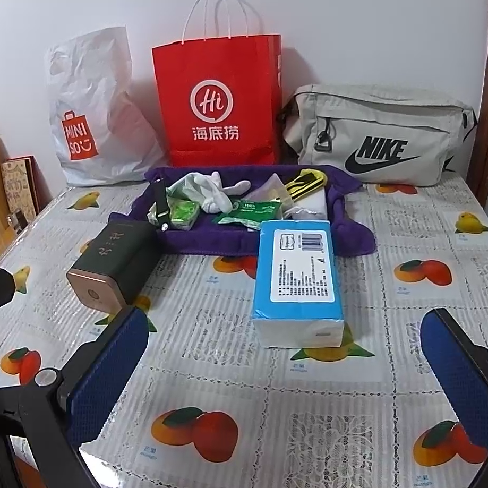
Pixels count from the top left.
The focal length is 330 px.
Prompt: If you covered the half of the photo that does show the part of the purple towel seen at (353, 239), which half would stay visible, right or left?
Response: Left

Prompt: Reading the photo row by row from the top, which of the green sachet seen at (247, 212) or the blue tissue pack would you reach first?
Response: The green sachet

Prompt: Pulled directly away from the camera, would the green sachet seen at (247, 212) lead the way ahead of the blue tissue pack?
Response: Yes

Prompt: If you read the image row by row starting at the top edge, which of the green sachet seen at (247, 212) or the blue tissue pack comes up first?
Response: The green sachet

